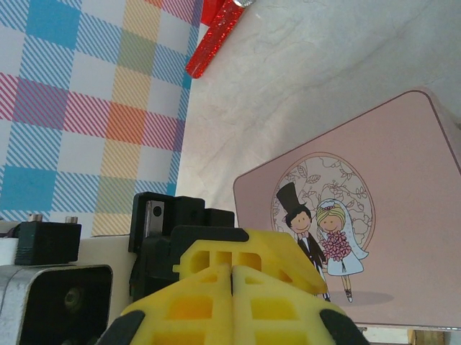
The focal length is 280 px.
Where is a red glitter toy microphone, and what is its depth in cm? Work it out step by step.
Position in the image: (202, 50)
Edge pixels: (209, 28), (224, 39)
Size in pixels = √((224 - 209)² + (39 - 28)²) = 19 px
Actual size ≈ 3.9 cm
Depth = focal length × actual size / size in pixels = 280 × 3.9 / 19 = 57.5 cm
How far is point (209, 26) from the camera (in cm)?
59.9
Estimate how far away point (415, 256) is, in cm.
21.0
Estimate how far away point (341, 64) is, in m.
0.373
